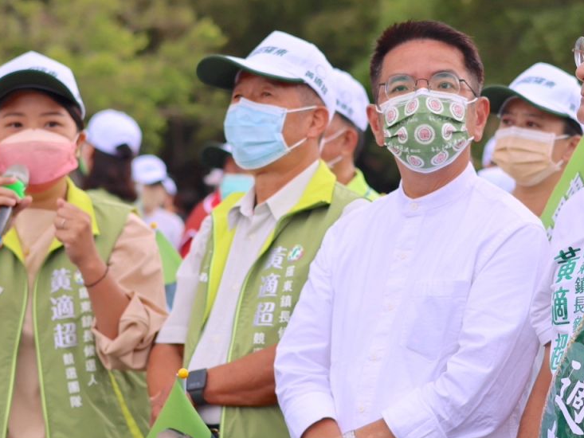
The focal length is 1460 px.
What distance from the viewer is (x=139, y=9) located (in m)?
33.9

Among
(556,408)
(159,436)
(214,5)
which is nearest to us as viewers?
(556,408)

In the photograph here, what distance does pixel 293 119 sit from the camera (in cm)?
446

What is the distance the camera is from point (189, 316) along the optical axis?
14.7 ft

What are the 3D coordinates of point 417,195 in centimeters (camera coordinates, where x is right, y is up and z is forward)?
(33, 6, 380)

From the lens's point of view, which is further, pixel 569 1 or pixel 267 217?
pixel 569 1

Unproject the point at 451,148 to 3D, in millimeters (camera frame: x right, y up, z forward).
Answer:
(405, 179, 3699)

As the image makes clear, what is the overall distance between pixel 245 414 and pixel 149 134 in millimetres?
26878

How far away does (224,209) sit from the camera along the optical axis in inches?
180

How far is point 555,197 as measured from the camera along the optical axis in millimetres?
5398

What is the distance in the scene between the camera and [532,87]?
243 inches

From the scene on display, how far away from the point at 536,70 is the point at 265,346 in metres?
2.63

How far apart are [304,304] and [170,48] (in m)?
27.5

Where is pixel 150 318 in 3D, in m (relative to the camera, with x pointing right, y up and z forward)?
(-0.42, -0.30, 4.46)

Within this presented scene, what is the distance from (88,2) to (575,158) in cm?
2514

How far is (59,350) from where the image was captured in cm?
445

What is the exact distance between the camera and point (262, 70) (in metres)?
4.44

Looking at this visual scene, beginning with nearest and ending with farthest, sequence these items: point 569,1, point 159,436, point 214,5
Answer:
point 159,436, point 569,1, point 214,5

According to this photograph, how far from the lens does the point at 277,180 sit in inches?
176

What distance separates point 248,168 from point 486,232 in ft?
3.60

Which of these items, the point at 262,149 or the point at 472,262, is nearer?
the point at 472,262

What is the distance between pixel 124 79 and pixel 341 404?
83.5 ft
